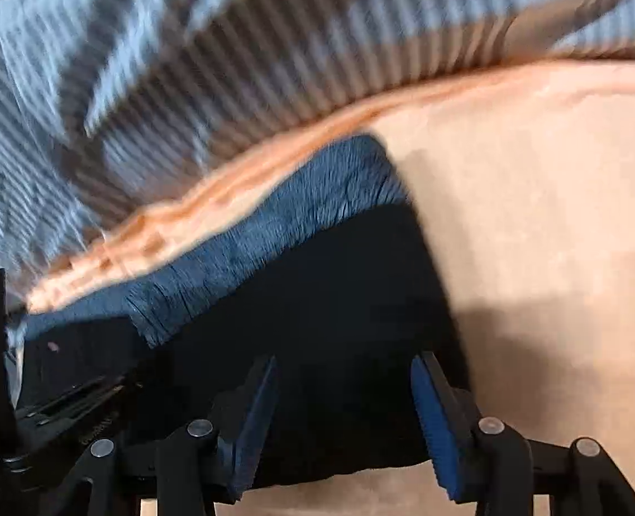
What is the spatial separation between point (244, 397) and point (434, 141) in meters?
0.18

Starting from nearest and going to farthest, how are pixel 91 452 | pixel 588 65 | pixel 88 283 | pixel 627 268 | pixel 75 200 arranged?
pixel 91 452, pixel 627 268, pixel 588 65, pixel 75 200, pixel 88 283

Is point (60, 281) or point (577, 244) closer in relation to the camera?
point (577, 244)

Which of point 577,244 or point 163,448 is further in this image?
point 577,244

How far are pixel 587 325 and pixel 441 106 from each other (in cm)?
15.7

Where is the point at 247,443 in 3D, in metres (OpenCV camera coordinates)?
(-0.019, 0.047, 0.079)

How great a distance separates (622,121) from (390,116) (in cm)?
15.6

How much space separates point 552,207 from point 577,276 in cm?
3.9

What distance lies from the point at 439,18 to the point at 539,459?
7.71 inches

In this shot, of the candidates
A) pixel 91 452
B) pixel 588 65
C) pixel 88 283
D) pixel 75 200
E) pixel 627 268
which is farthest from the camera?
pixel 88 283

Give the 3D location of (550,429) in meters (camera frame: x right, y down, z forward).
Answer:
(0.104, 0.078, 0.116)

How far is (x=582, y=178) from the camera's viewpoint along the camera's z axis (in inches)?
5.58

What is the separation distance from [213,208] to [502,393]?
0.814 ft

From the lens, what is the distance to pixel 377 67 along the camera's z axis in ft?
0.60

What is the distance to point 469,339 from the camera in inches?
5.96

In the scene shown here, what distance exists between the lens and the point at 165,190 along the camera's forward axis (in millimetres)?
279

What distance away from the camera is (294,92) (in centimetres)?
19.9

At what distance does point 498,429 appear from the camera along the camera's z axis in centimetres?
6.9

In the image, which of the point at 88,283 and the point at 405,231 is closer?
the point at 405,231

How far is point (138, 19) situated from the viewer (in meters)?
0.14

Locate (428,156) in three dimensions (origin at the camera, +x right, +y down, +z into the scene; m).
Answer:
(0.066, -0.062, 0.193)

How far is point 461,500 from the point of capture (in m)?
0.06

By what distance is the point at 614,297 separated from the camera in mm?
118
